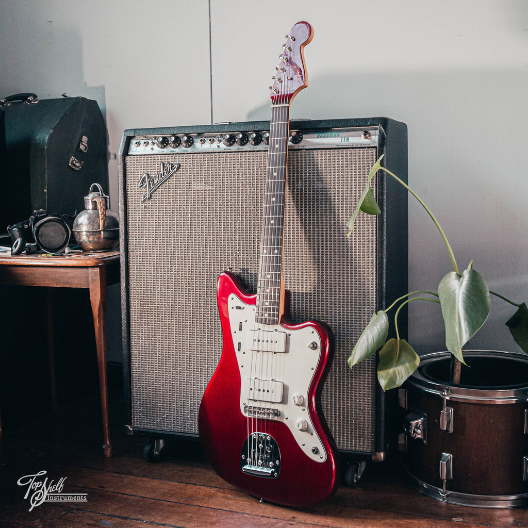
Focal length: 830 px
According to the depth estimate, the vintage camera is 2.11 meters from the camera.
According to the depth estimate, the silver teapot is 2.13 meters from the camera.
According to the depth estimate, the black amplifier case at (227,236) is 1.94 meters from the camera.
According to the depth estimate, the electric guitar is 1.82 meters from the camera.
